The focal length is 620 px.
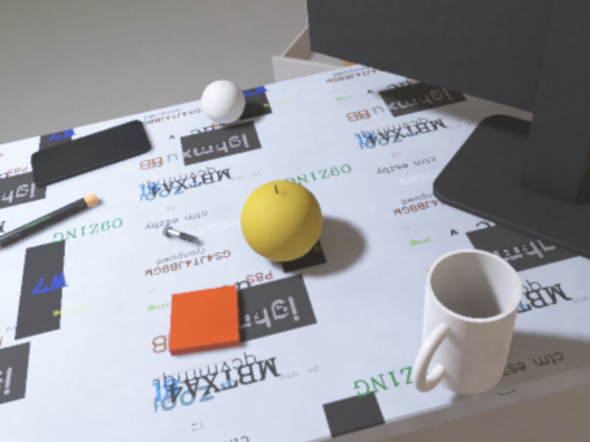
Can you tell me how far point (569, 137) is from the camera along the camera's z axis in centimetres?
58.9

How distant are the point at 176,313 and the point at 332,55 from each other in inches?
14.16

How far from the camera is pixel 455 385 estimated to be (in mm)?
516

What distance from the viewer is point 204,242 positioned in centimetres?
67.1

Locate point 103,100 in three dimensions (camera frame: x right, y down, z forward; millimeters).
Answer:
(-631, -395, 1999)

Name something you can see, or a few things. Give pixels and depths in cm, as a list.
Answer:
- marker (43,222): 70.3 cm
- monitor (484,26): 59.6 cm
- mug (467,338): 46.6 cm
- ball (222,102): 77.6 cm

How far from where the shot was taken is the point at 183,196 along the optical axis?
0.72 metres

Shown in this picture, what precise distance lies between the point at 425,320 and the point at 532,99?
26.6 cm

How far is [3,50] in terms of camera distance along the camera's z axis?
2.33 metres

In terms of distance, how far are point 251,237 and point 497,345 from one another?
0.804ft

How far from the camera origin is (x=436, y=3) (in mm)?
610

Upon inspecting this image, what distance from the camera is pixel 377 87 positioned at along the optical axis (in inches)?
32.99

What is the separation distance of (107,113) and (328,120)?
1.33 meters

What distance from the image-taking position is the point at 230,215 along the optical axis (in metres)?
0.70

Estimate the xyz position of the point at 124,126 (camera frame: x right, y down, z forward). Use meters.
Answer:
(-0.231, -0.127, 0.824)
